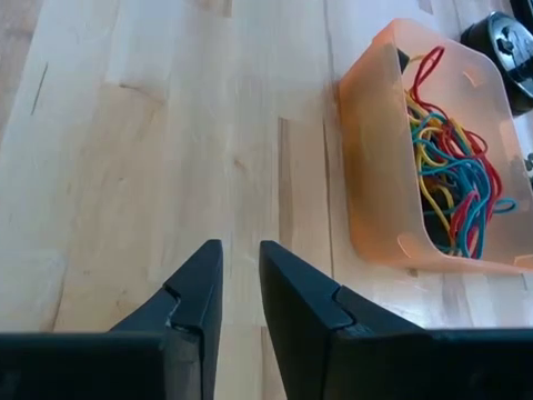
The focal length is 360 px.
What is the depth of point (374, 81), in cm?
27.2
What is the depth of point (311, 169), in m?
0.280
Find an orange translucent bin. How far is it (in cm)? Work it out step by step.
Pixel: (372, 167)
Endpoints: (343, 157), (519, 141)
Span in pixels = √((519 − 343)² + (157 − 141)²) = 177 px
Real span ≈ 13.9 cm
Distance from the camera = focal length × real span ÷ span in pixels = 360 × 13.9 ÷ 177 = 28.3 cm
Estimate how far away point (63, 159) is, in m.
0.208
